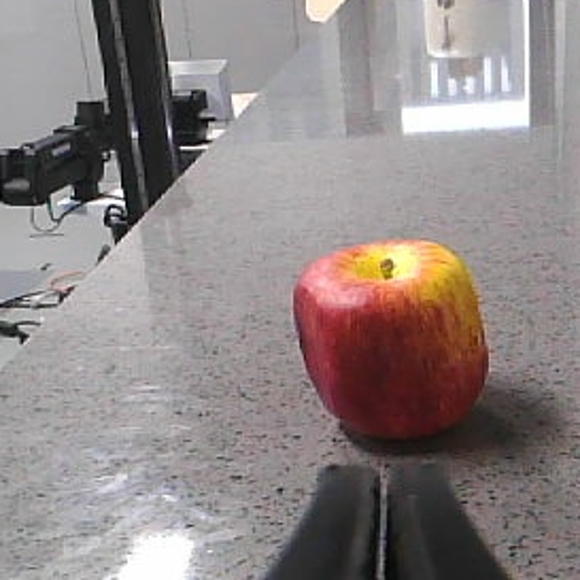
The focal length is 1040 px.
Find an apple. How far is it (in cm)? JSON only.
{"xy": [391, 340], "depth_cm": 35.7}
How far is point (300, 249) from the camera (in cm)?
61.0
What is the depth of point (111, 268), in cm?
59.8
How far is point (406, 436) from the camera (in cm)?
37.5
